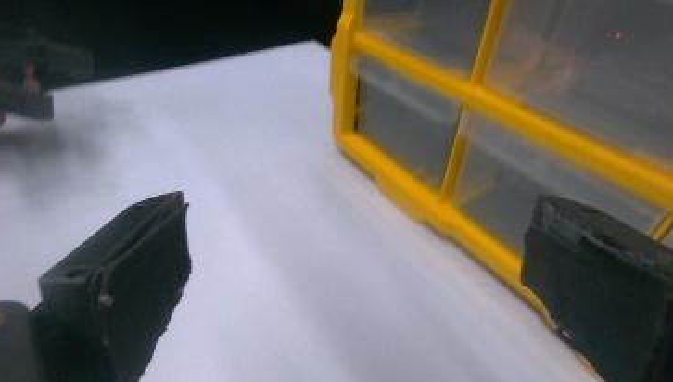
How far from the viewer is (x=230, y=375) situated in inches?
8.90

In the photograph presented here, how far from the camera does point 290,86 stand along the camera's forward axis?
525 mm

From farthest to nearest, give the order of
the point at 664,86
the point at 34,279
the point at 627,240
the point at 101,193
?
1. the point at 101,193
2. the point at 34,279
3. the point at 664,86
4. the point at 627,240

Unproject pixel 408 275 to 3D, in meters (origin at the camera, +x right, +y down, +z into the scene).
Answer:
(0.051, 0.060, 0.290)

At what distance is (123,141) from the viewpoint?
407 millimetres

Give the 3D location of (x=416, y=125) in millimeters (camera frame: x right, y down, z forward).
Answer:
(61, -50, 313)

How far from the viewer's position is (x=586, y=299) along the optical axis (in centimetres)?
7.9

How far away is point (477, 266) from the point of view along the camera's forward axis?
0.983 ft

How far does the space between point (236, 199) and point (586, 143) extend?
0.833ft

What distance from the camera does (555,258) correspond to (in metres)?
0.087

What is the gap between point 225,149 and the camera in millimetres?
405

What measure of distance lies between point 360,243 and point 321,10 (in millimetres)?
497

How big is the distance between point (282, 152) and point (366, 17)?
0.151 m

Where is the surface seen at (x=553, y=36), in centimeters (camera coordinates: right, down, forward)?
(10.9, -7.8, 20.9)

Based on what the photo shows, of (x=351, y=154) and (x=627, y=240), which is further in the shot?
(x=351, y=154)

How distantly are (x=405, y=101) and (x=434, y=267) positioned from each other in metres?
0.123

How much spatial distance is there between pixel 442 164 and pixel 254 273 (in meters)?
0.159

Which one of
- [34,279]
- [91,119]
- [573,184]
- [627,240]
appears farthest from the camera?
[91,119]

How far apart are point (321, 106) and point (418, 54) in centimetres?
20.9

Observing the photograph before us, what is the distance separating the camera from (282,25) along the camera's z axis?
0.640 m

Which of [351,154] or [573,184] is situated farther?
[351,154]

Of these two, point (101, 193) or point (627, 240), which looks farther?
point (101, 193)

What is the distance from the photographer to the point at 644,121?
7.45 inches
